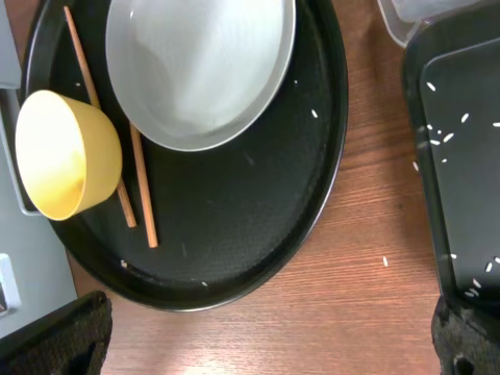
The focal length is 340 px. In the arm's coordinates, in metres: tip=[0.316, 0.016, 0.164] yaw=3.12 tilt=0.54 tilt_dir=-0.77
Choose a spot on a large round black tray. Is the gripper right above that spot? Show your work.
Large round black tray: pixel (239, 193)
Spot straight below the gripper: (363, 218)
Offset right in the image ~ -0.104 m
Offset up in the image ~ 0.014 m
Image right, in the arm's axes = (cos(yaw), sin(yaw)) = (cos(3.12), sin(3.12)) = (-1.000, 0.022)
Image up, in the arm's axes = (-sin(yaw), cos(yaw)) = (-0.022, -1.000)
Move = offset right * image right + offset up * image up = -0.104 * (-1.000, 0.022) + 0.014 * (-0.022, -1.000) = (0.104, -0.016) m
Goal = tip + move = (0.316, 0.016) + (0.104, -0.016) = (0.420, 0.000) m
Length of the move = sqrt(0.104**2 + (-0.016)**2) = 0.105 m
Lined up (within 0.02 m)? 0.105 >= 0.02, so no
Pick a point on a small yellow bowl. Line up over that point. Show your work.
Small yellow bowl: pixel (68, 144)
Spot straight below the gripper: (363, 218)
Offset right in the image ~ -0.308 m
Offset up in the image ~ 0.059 m
Image right, in the arm's axes = (cos(yaw), sin(yaw)) = (cos(3.12), sin(3.12)) = (-1.000, 0.022)
Image up, in the arm's axes = (-sin(yaw), cos(yaw)) = (-0.022, -1.000)
Move = offset right * image right + offset up * image up = -0.308 * (-1.000, 0.022) + 0.059 * (-0.022, -1.000) = (0.307, -0.066) m
Goal = tip + move = (0.316, 0.016) + (0.307, -0.066) = (0.623, -0.050) m
Length of the move = sqrt(0.307**2 + (-0.066)**2) = 0.314 m
Lined up before the move (within 0.02 m)? 0.314 >= 0.02, so no
